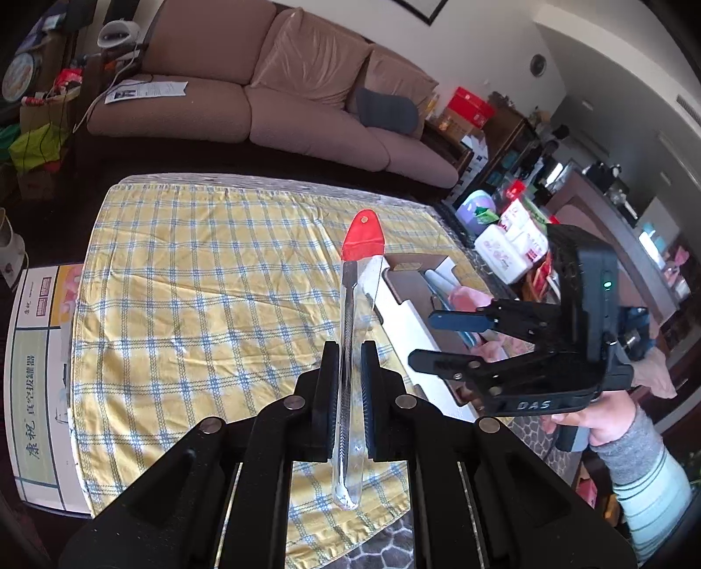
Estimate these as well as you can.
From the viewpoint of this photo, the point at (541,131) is 225.2 centimeters away.
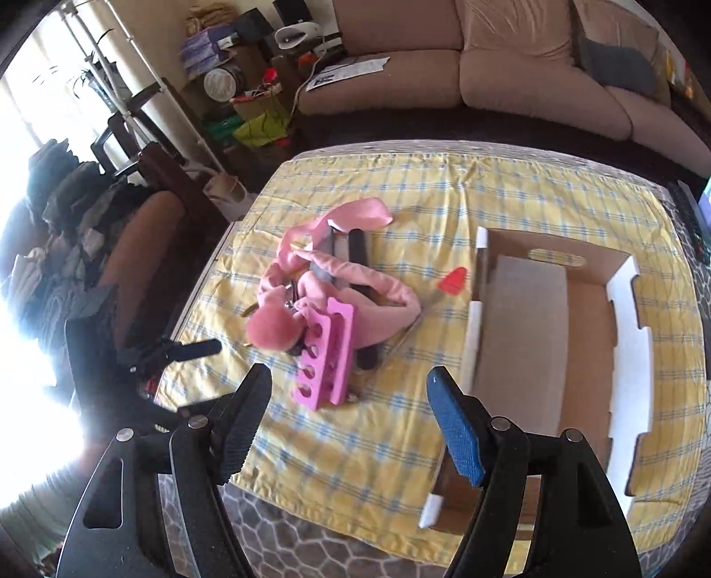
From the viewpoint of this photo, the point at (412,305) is 26.3 centimeters away.
